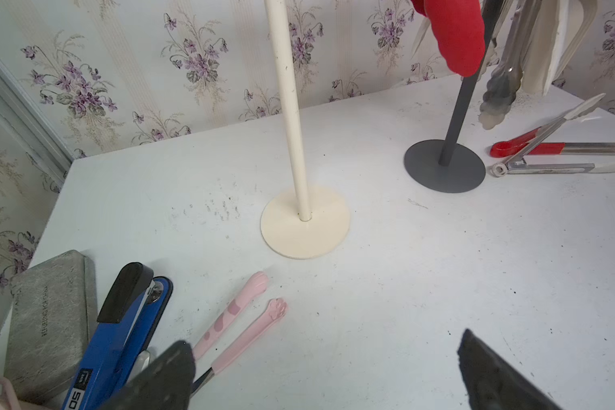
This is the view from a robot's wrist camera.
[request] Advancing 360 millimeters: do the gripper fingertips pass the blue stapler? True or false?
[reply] True
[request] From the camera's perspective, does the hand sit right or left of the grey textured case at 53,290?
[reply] right
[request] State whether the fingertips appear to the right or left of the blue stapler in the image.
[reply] right
